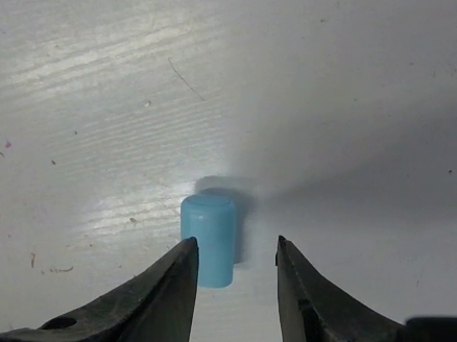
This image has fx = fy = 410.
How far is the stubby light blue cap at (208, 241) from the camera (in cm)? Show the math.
Actual size ≈ 4.1 cm
Edges: (208, 194), (208, 287)
Size in the image = 287 − 194 = 93 px
Distance from the camera = focal length × actual size / size in the image = 410 × 4.1 / 93 = 18.1 cm
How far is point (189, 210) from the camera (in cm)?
17.4
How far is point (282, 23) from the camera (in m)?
0.157
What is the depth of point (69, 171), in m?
0.190
